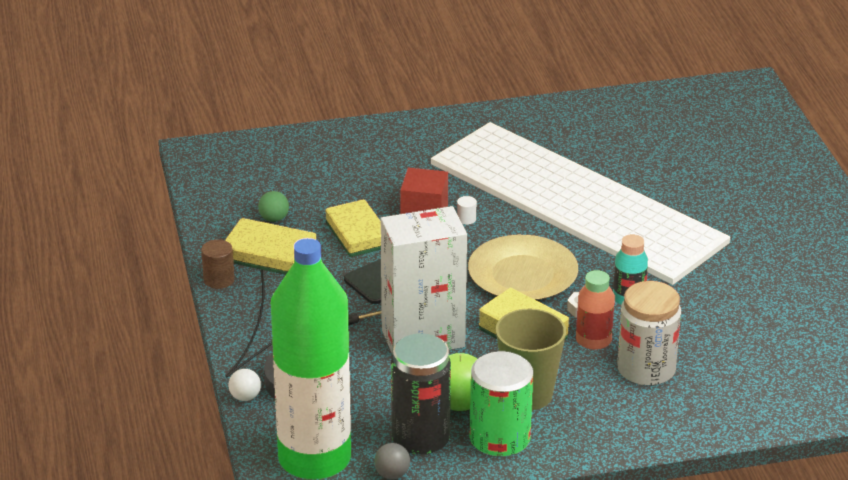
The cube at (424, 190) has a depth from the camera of 297 centimeters.
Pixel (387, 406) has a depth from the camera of 268 centimeters.
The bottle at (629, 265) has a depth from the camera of 281 centimeters.
